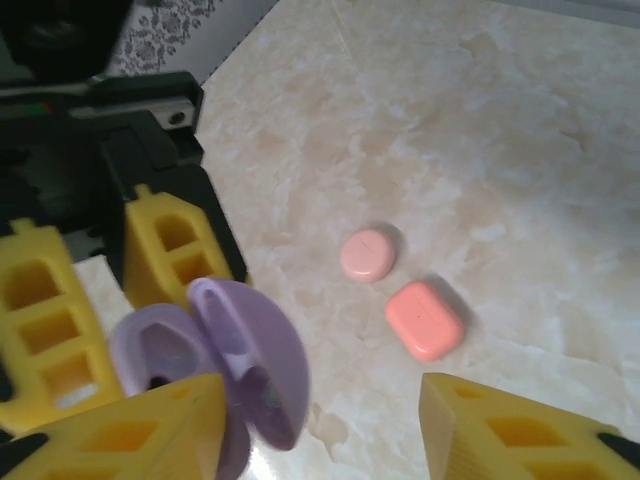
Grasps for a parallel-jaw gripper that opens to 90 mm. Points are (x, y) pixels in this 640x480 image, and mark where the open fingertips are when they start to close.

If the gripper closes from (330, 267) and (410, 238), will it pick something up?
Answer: Yes

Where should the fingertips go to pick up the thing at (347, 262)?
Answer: [[342, 285], [399, 233]]

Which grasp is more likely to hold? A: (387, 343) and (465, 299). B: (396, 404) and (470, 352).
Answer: A

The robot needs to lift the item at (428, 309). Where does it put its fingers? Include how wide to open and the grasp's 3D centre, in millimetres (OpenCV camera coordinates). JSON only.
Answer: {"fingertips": [[391, 347], [460, 297]], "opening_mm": 67, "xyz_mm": [83, 62, 308]}

